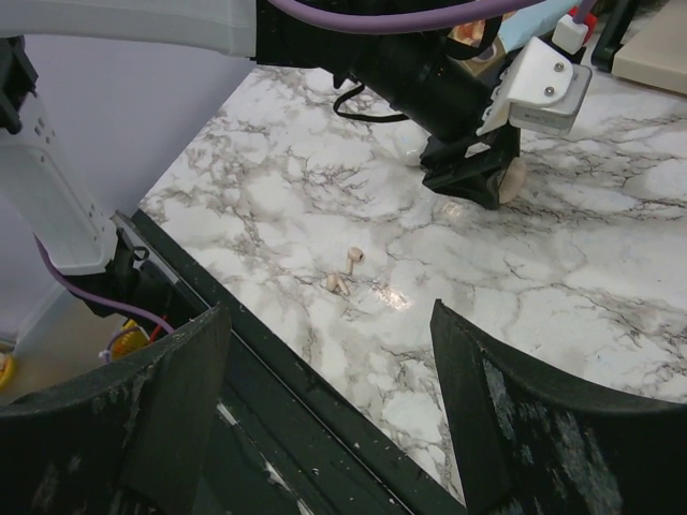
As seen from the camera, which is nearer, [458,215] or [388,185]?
[458,215]

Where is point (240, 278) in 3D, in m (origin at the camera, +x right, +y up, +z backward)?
(-0.139, -0.024, -0.555)

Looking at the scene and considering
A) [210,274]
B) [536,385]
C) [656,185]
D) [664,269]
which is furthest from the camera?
[210,274]

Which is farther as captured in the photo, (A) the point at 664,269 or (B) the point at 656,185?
(B) the point at 656,185

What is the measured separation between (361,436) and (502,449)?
33.2cm

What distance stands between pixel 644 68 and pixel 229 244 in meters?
0.519

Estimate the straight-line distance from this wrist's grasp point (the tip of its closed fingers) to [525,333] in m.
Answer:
0.272

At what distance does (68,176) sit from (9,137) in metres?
0.069

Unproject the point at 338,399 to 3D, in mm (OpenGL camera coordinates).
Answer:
(-8, -138, -416)

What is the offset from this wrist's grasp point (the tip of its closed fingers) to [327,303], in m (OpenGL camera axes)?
(-0.015, -0.029, -0.323)

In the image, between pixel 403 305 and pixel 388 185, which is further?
pixel 388 185

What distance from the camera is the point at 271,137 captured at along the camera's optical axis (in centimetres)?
67.2

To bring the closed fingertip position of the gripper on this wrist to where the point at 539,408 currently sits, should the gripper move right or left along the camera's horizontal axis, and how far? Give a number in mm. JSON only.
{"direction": "right", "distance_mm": 36}

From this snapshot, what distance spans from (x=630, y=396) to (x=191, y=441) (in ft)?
0.335

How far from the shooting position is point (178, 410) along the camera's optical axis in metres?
0.104

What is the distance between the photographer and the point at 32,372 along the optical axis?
26.22 inches

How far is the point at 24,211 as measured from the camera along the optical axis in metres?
0.388

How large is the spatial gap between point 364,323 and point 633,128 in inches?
12.88

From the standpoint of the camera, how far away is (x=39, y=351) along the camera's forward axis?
0.686 m

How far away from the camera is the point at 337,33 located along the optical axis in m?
0.274

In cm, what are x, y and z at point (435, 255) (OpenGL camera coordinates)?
(9.2, 0.4, -43.9)

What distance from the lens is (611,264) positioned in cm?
35.8

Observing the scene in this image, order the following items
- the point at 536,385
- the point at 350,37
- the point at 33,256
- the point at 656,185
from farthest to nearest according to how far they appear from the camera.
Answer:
the point at 33,256 → the point at 656,185 → the point at 350,37 → the point at 536,385

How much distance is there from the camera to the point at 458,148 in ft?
1.137

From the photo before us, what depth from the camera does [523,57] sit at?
28.2 cm

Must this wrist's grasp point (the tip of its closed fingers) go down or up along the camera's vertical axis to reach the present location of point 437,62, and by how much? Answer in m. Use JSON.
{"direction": "up", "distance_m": 0.167}

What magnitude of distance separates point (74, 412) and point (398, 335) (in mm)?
366
